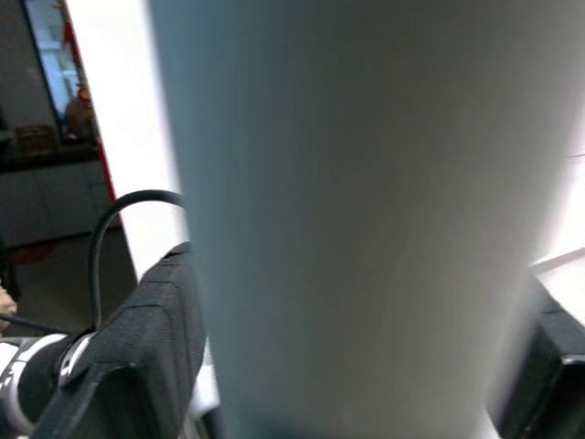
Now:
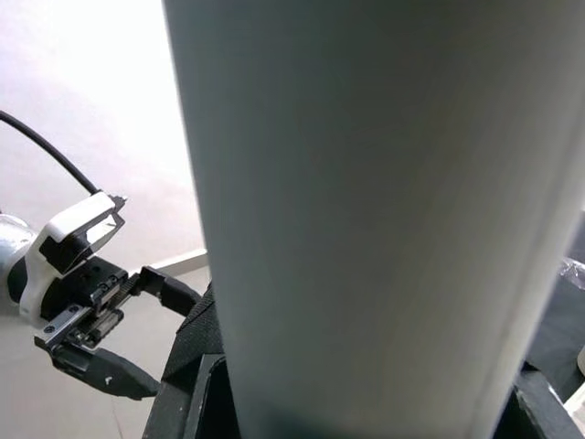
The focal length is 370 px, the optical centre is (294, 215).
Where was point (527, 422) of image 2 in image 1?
on the gripper
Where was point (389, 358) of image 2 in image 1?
out of view
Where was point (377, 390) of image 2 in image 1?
out of view
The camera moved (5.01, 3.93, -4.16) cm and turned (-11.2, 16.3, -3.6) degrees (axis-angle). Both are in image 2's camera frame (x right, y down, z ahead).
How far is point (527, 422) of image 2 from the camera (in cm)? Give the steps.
In image 1: it moves with the camera, so can't triangulate
Estimated depth ~ 6.2 cm
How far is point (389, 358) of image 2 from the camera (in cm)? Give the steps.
In image 1: out of view, so can't triangulate
Estimated depth ~ 5.4 cm
